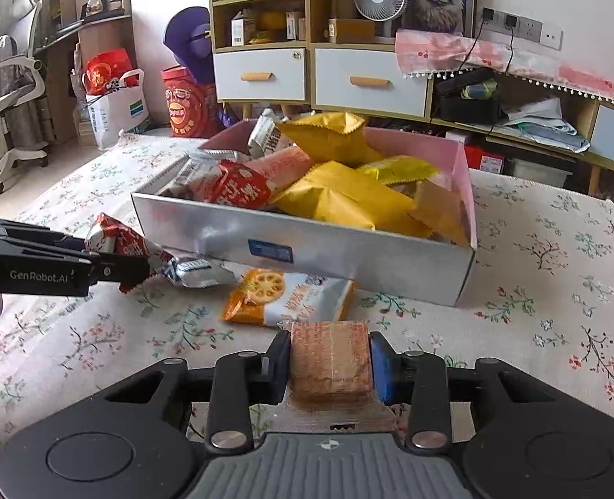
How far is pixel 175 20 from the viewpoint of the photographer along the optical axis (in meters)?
1.076

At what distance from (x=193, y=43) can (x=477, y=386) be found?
1.451 meters

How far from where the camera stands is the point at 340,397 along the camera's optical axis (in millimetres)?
115

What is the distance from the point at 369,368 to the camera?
0.388 feet

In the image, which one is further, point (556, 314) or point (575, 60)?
point (575, 60)

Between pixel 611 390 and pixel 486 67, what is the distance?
97.8 centimetres

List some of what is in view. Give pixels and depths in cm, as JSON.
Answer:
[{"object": "brown cracker pack", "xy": [330, 358], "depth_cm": 12.4}, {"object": "packet", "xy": [120, 238], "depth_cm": 21.4}]

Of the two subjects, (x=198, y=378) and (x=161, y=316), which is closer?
(x=198, y=378)

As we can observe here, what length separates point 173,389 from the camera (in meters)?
0.074

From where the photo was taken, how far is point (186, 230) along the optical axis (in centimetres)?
24.5

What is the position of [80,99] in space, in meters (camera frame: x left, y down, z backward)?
(1.272, -0.829, -1.466)

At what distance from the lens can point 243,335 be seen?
19.4cm

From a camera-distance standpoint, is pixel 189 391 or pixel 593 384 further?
pixel 593 384

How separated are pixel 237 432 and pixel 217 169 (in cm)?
24.6

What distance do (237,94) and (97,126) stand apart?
0.902 meters

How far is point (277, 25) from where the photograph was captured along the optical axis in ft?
3.603

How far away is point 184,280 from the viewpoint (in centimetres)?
21.1

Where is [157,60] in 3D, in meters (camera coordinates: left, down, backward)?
(0.813, -1.006, -1.505)
